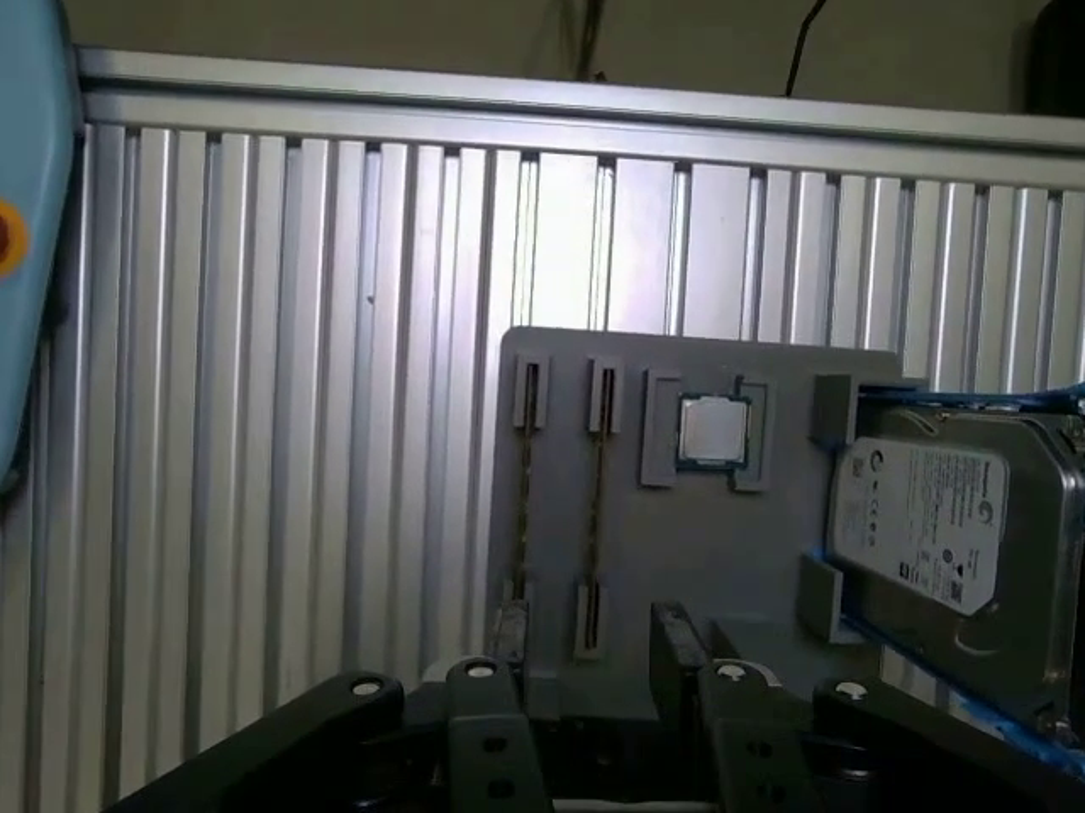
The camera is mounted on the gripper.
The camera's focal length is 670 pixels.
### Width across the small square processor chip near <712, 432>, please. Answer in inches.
Roughly 1.3 in

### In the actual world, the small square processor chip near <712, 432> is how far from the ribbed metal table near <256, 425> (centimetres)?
Roughly 22.9 cm

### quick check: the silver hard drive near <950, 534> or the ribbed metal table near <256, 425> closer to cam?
The silver hard drive

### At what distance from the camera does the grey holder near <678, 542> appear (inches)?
Roughly 13.4 in

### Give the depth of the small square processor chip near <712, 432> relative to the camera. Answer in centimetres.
Roughly 32.7 cm

